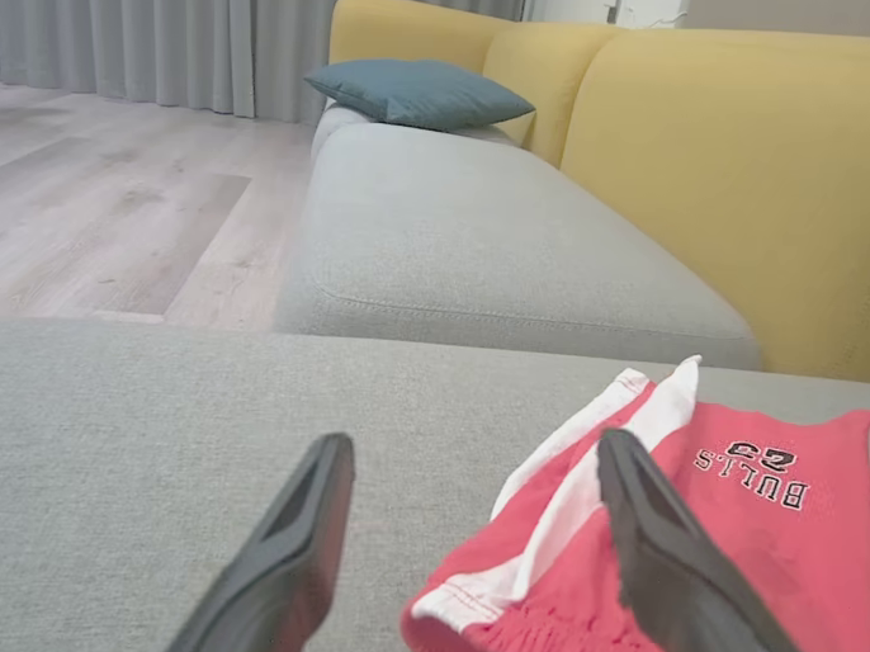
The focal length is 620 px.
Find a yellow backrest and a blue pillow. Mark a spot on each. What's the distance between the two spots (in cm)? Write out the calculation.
Yellow backrest: at (852, 190), depth ≈ 67.3 cm
Blue pillow: at (419, 93), depth ≈ 158.0 cm
Offset in the image plane ≈ 78.2 cm
Depth offset = 158.0 - 67.3 = 90.7 cm
Total distance = sqrt(offset in the image plane^2 + depth offset^2) = sqrt(78.2^2 + 90.7^2) = 119.8 cm
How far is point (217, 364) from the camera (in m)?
0.390
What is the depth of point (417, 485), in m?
0.302
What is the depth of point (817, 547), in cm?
27.8
